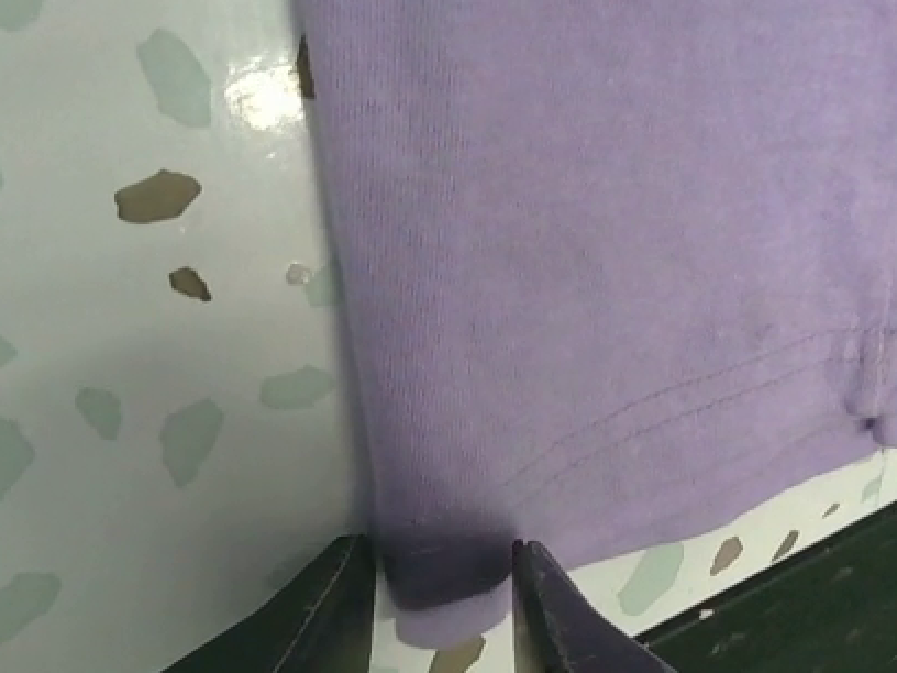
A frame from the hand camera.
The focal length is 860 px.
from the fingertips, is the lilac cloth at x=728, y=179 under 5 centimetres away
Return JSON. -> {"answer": false}
